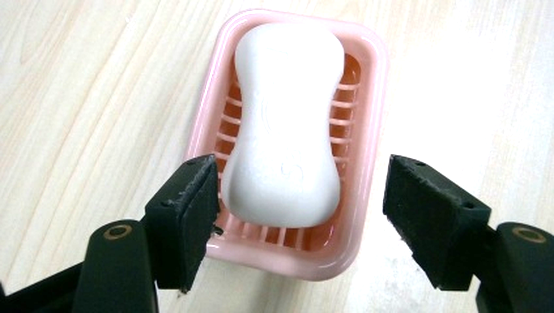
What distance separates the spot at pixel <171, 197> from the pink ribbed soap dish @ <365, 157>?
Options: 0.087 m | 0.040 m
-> 0.087 m
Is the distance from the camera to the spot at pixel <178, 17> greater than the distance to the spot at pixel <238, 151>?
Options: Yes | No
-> Yes
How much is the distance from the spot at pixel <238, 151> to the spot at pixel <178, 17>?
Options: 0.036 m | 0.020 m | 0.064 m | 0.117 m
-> 0.117 m
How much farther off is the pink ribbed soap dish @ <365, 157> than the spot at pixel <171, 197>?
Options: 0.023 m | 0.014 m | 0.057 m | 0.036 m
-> 0.057 m
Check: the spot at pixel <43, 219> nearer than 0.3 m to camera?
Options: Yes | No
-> Yes
